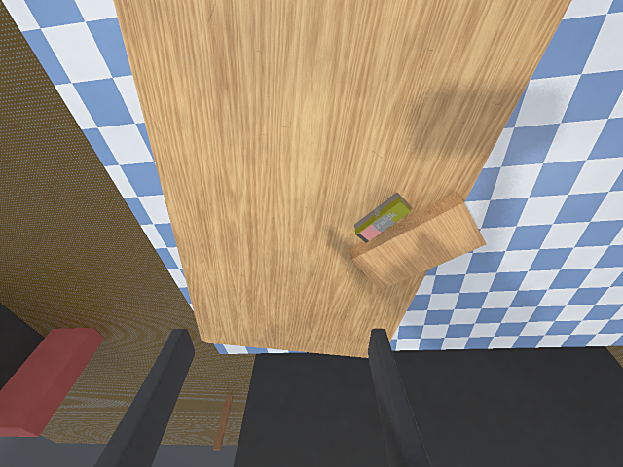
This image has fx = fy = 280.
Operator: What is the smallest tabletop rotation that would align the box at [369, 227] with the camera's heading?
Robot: 40°
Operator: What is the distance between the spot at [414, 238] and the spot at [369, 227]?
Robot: 4.9 centimetres
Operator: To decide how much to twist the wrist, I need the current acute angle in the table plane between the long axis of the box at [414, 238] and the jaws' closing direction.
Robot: 39°
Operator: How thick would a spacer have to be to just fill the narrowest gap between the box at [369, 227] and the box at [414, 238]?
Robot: 1.0 centimetres
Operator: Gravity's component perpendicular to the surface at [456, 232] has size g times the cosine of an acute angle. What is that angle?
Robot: 0°
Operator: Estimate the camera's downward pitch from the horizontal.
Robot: 51°
